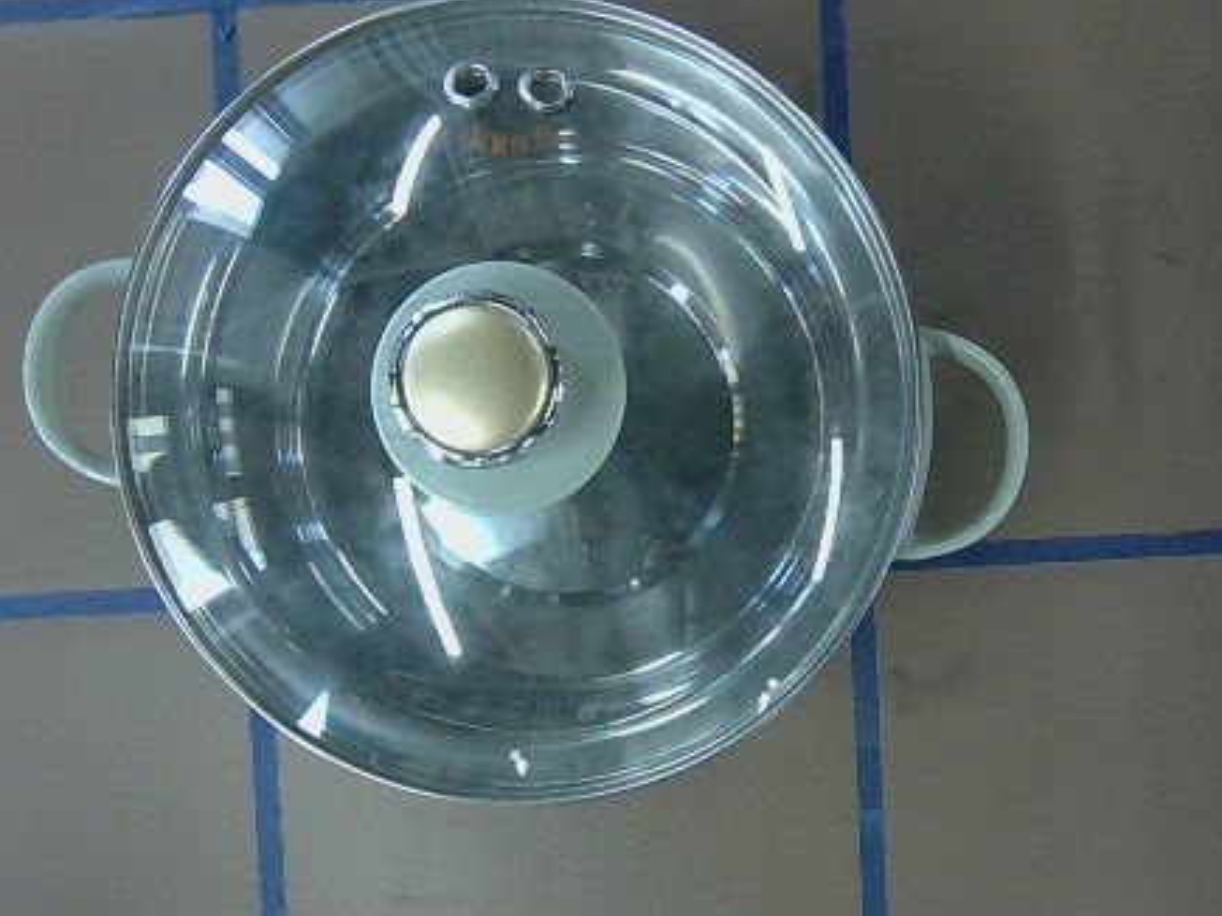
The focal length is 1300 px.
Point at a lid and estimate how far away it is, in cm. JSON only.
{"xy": [526, 394], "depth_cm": 32.5}
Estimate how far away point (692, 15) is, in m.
0.51
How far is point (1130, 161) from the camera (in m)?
0.52
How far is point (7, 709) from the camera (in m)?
0.52
